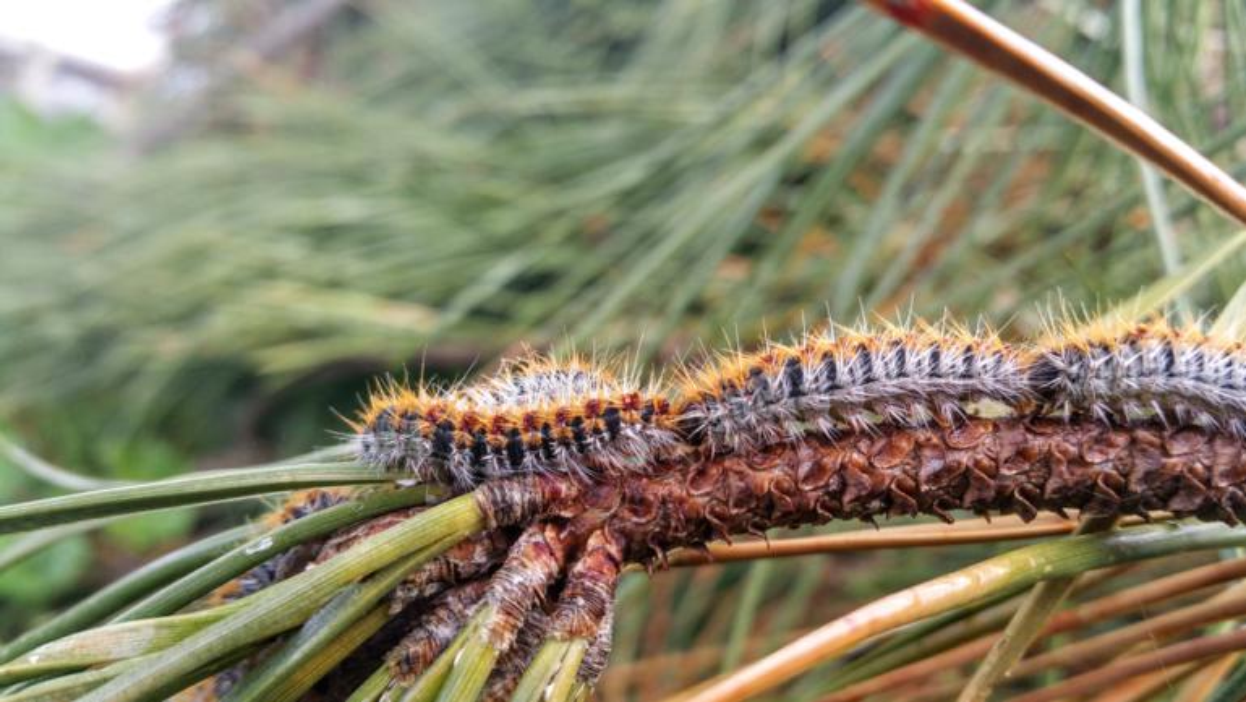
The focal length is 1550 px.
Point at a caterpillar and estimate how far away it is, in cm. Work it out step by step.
Location: (520, 423)
Edges: (358, 433), (673, 417)
Apparent span = sqrt((673 - 358)^2 + (433 - 417)^2) = 315 px
True span: about 2.9 cm
Distance = focal length * true span / apparent span = 1550 * 2.9 / 315 = 14.3 cm
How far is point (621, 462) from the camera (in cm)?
14.2
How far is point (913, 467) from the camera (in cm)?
13.9
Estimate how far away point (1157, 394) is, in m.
0.139
